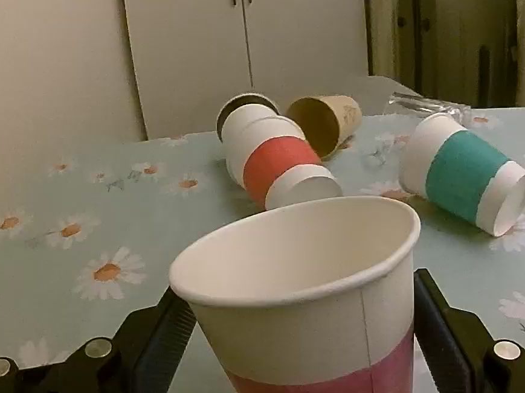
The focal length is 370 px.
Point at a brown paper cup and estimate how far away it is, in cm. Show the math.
Position in the image: (328, 119)
Opposite edges: (312, 96), (345, 139)
Size in the image = √((345 - 312)² + (139 - 96)²) = 54 px
Actual size ≈ 5.7 cm
Distance from the camera = focal length × actual size / size in the image = 370 × 5.7 / 54 = 39.1 cm
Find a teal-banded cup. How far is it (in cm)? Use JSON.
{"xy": [449, 165], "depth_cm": 25.6}
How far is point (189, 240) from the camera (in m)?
0.282
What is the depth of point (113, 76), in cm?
129.7
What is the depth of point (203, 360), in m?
0.178
